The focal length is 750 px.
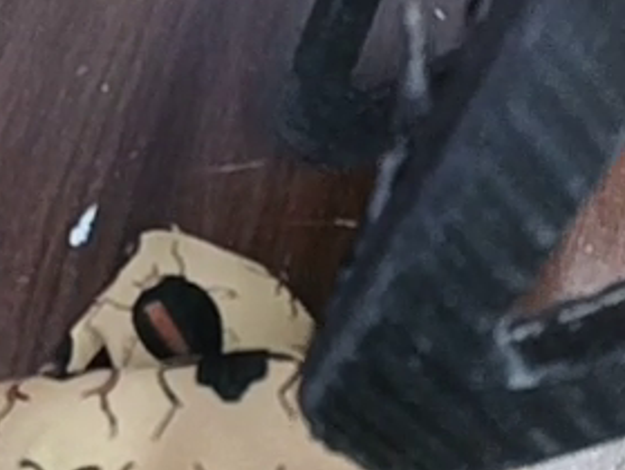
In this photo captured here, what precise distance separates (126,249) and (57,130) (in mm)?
32

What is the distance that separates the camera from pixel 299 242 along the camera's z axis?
14.5cm

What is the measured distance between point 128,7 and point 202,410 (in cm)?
11.9

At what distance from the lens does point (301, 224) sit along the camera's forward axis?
14.7cm

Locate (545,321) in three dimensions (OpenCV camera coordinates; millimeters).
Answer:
(19, 7, 59)

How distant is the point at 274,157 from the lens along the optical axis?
15.3 centimetres

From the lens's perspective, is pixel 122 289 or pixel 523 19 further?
pixel 122 289

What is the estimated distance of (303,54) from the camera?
0.129 meters

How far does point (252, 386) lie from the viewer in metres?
0.079

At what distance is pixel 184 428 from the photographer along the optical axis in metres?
0.075

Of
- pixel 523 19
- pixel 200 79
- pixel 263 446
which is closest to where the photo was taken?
pixel 523 19

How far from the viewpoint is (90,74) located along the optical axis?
0.158 m

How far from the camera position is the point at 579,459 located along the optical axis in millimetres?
132

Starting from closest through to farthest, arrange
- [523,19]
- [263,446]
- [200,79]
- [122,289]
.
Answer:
1. [523,19]
2. [263,446]
3. [122,289]
4. [200,79]

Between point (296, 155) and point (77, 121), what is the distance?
47 millimetres

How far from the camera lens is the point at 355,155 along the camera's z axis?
0.452 ft

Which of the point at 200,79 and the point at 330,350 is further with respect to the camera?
the point at 200,79

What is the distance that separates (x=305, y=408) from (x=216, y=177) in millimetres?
98

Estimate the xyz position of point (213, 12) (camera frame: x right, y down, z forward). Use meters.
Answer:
(-0.022, -0.051, 0.167)

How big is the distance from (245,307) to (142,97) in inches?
2.39

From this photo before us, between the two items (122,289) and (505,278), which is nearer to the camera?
(505,278)

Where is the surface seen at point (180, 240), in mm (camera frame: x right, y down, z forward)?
(-25, 1, 140)

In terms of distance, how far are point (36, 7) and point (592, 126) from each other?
0.154 metres
